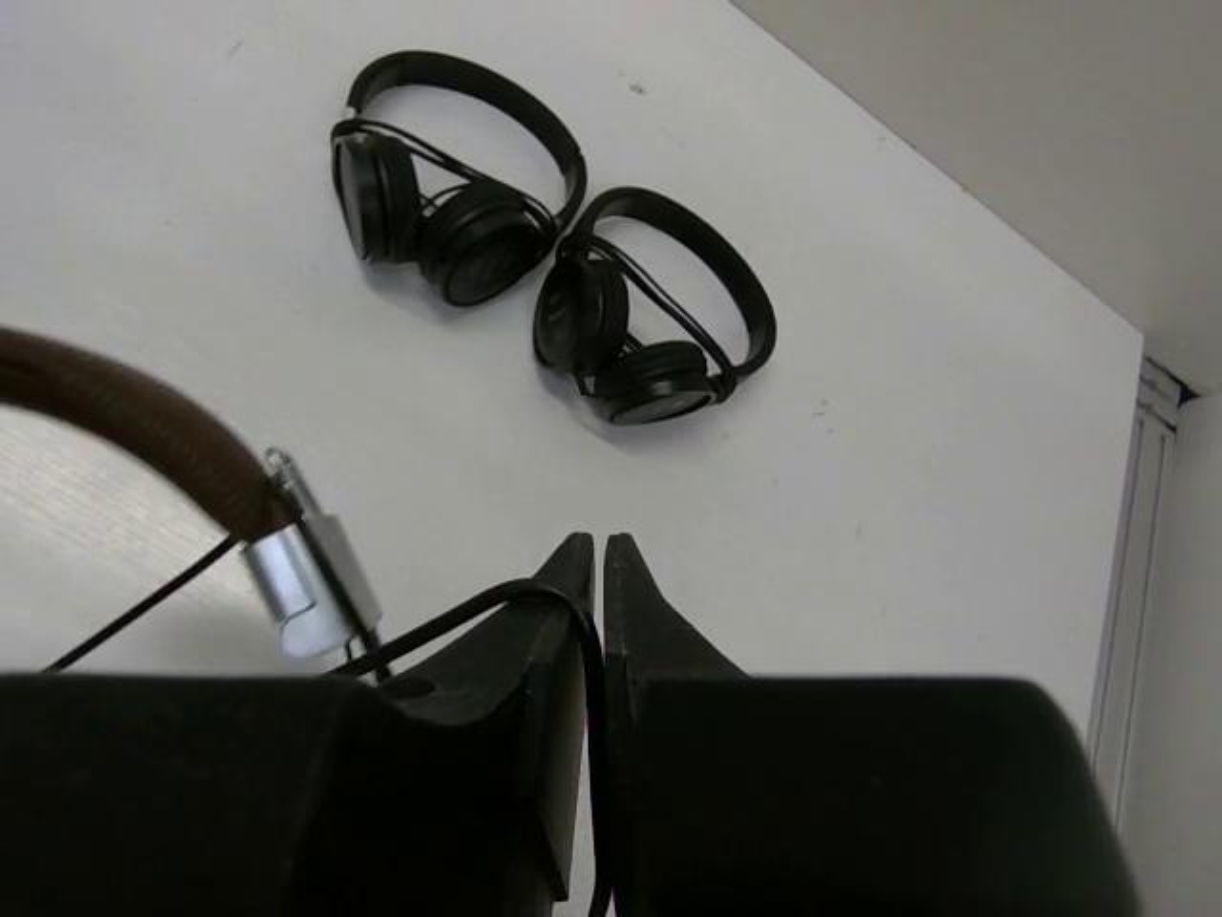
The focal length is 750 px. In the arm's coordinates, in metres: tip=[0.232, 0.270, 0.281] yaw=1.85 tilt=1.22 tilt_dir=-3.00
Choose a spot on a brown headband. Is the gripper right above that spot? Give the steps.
Brown headband: pixel (58, 381)
Spot straight below the gripper: (439, 644)
Gap right in the image ≈ -0.101 m
Gap up in the image ≈ 0.026 m
Image right, in the arm's axes = (cos(yaw), sin(yaw)) = (cos(1.85), sin(1.85)) = (-0.276, 0.961)
Image up, in the arm's axes = (-sin(yaw), cos(yaw)) = (-0.961, -0.276)
Move = gap right * image right + gap up * image up = -0.101 * (-0.276, 0.961) + 0.026 * (-0.961, -0.276) = (0.003, -0.104) m
New position = tip + move = (0.232, 0.270) + (0.003, -0.104) = (0.235, 0.166) m
Distance to move = sqrt(0.003^2 + (-0.104)^2) = 0.104 m
Lined up (within 0.02 m)? 0.104 >= 0.02, so no
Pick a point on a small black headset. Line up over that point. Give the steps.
Small black headset: pixel (482, 234)
Spot straight below the gripper: (439, 644)
Gap right in the image ≈ -0.003 m
Gap up in the image ≈ 0.203 m
Image right, in the arm's axes = (cos(yaw), sin(yaw)) = (cos(1.85), sin(1.85)) = (-0.276, 0.961)
Image up, in the arm's axes = (-sin(yaw), cos(yaw)) = (-0.961, -0.276)
Move = gap right * image right + gap up * image up = -0.003 * (-0.276, 0.961) + 0.203 * (-0.961, -0.276) = (-0.194, -0.059) m
New position = tip + move = (0.232, 0.270) + (-0.194, -0.059) = (0.038, 0.211) m
Distance to move = sqrt((-0.194)^2 + (-0.059)^2) = 0.203 m
Lined up to begin with (within 0.02 m)? 0.203 >= 0.02, so no
